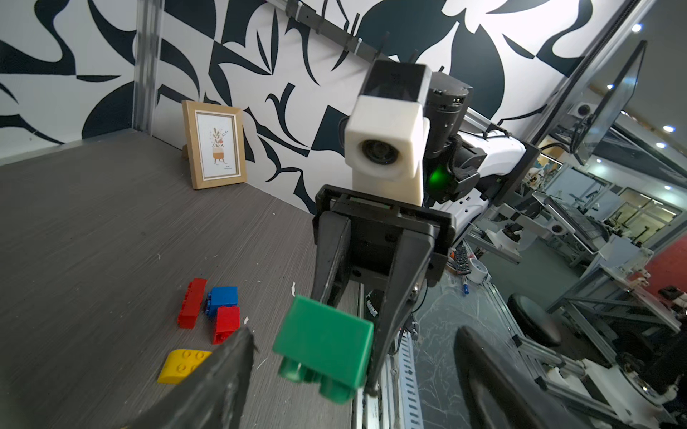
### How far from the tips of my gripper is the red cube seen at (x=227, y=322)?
roughly 0.349m

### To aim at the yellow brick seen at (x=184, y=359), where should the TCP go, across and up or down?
0.219m to the left and 0.226m down

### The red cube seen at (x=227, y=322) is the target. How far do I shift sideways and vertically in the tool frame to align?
0.186m to the left and 0.226m down

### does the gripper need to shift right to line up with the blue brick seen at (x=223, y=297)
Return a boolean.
false

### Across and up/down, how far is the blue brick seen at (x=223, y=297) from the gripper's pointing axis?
0.207m to the left and 0.213m down

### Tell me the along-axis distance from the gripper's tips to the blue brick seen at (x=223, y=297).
roughly 0.225m

